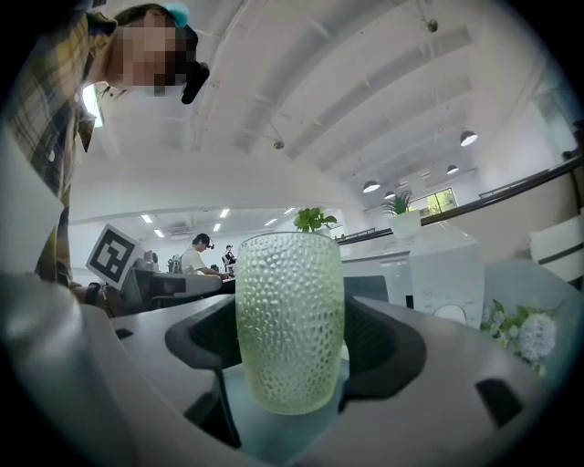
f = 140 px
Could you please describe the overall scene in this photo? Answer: This is a wide, fisheye view of a bright indoor workspace with a high white ceiling and hanging lamps. A textured, translucent object stands between dark gripper jaws in the foreground, with plants and flowers nearby. A person in a plaid shirt leans in at the upper left, and other people can be seen in the background.
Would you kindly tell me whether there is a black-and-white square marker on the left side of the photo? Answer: Yes, there is.
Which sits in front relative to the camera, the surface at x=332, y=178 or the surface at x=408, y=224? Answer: the surface at x=408, y=224
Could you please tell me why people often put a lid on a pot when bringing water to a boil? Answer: A lid traps heat and steam, so the water boils sooner and less energy is used.
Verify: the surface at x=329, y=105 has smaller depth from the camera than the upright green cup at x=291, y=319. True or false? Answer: false
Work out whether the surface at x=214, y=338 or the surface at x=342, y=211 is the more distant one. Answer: the surface at x=342, y=211
